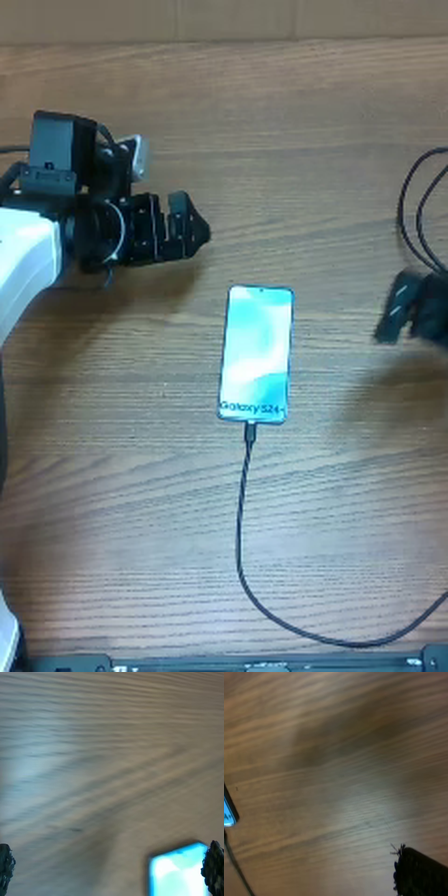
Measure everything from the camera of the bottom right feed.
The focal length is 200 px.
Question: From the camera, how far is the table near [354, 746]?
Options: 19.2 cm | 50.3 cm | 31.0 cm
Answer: 19.2 cm

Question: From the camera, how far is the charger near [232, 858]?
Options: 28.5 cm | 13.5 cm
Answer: 28.5 cm

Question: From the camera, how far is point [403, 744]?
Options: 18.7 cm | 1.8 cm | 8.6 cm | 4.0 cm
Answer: 18.7 cm

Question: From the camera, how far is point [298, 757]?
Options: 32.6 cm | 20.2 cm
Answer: 20.2 cm

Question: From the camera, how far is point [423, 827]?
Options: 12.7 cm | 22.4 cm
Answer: 22.4 cm

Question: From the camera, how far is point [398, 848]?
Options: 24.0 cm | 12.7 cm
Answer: 24.0 cm

